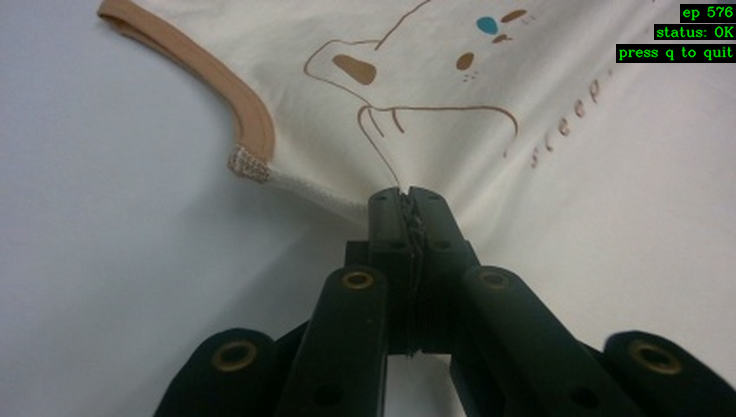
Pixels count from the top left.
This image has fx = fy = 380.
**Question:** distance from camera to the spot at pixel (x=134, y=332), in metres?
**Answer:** The spot at pixel (x=134, y=332) lies at roughly 0.128 meters from the camera.

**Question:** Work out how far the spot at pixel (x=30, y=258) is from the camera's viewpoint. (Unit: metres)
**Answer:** The spot at pixel (x=30, y=258) lies at roughly 0.135 meters from the camera.

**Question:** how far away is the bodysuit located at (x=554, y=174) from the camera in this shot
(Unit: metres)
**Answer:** The bodysuit located at (x=554, y=174) appears at a camera distance of 0.171 meters.

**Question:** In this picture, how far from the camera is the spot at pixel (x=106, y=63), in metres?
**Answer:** The spot at pixel (x=106, y=63) is at a depth of 0.174 meters.

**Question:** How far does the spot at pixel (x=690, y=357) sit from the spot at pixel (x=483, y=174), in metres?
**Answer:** A string stretched from the spot at pixel (x=483, y=174) to the spot at pixel (x=690, y=357) would measure 0.104 meters.

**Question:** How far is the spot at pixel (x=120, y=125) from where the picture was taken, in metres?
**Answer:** The range from the camera to the spot at pixel (x=120, y=125) is 0.161 meters.

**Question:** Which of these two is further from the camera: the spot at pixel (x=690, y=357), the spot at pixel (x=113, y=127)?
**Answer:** Between the spot at pixel (x=113, y=127) and the spot at pixel (x=690, y=357), the one that lies farther from the camera is the spot at pixel (x=113, y=127).

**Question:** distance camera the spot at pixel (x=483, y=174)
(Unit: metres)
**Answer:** The distance from the camera to the spot at pixel (x=483, y=174) is 0.155 meters.

